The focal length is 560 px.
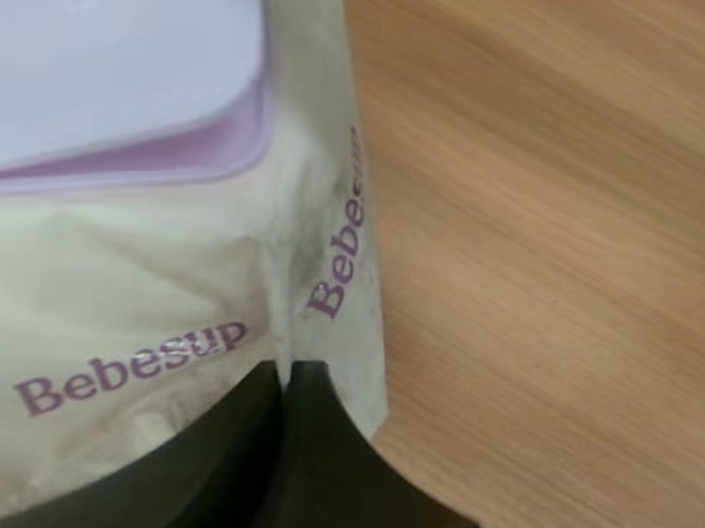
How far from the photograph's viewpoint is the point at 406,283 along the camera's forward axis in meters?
0.205

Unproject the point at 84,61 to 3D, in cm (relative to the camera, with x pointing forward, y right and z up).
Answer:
(10.5, -5.2, 3.9)

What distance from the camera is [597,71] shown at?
0.285 m

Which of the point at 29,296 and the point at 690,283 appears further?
the point at 690,283

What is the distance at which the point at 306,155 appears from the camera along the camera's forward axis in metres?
0.120

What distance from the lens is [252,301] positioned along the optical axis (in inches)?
4.67

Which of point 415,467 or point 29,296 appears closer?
point 29,296

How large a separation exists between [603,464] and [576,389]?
0.086 ft

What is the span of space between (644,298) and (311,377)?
17.3 cm

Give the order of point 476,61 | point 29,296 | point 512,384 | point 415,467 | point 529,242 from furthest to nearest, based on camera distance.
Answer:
point 476,61 → point 529,242 → point 512,384 → point 415,467 → point 29,296

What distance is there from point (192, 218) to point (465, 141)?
0.533ft

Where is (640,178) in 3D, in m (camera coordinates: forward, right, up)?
(0.258, 0.136, 0.040)

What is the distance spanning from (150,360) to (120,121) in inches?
1.99

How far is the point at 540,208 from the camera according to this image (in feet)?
0.773

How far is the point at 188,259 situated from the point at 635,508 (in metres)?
0.172

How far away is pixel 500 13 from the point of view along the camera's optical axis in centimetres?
28.6

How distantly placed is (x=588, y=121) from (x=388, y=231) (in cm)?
12.8

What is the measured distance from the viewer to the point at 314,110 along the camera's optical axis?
0.129m

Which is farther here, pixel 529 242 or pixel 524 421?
pixel 529 242

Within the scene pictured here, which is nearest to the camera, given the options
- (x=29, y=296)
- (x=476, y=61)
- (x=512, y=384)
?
(x=29, y=296)

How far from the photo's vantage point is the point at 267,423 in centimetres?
9.7

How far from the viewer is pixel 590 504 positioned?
0.187 m

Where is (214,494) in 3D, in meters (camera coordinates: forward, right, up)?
(0.070, -0.017, -0.029)
